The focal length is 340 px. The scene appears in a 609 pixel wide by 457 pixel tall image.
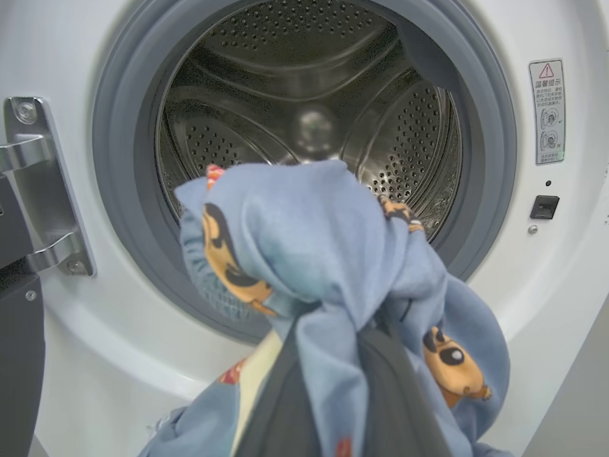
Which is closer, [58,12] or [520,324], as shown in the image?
[58,12]

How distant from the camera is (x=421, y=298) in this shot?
3.55 inches

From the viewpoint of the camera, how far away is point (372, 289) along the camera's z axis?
0.262 feet

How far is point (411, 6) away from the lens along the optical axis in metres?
0.21

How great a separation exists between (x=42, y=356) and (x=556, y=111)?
41.8cm

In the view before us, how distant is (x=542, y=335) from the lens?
0.32 meters

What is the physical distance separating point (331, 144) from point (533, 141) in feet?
1.18

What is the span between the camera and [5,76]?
0.756 ft

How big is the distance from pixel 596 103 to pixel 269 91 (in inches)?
16.79

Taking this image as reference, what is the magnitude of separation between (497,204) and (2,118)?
1.183 ft

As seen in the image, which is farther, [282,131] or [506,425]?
[282,131]

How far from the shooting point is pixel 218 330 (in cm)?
33.2

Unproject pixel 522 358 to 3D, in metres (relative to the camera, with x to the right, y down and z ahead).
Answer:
(0.226, 0.137, 0.332)

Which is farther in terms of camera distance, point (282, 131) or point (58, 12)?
point (282, 131)

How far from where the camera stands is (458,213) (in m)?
0.29

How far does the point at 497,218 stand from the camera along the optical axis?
27.8 cm

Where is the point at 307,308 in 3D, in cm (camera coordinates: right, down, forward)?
(0.1, 1.9, 8.3)
